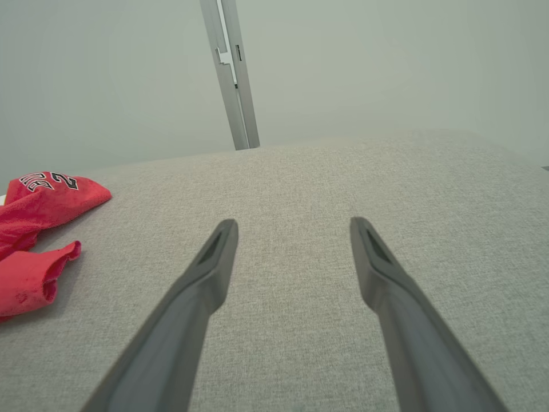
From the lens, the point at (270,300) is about 21.7cm away.
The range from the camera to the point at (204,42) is 66.1cm.
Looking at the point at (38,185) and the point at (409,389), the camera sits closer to the point at (409,389).
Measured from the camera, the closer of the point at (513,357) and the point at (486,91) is the point at (513,357).
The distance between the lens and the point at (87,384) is 18.6cm.
